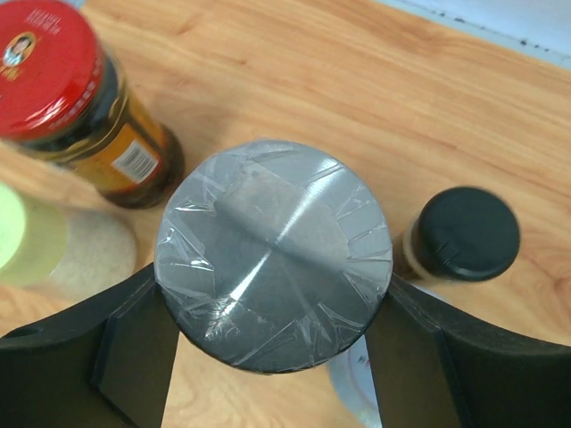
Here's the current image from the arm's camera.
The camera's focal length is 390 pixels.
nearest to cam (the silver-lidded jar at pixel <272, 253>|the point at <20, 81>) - the silver-lidded jar at pixel <272, 253>
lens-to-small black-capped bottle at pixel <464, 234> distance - 6.3 in
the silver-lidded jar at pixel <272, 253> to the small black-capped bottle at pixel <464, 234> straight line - 3.7 in
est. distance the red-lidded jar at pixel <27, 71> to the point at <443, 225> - 7.1 in
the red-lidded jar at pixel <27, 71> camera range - 6.0 in
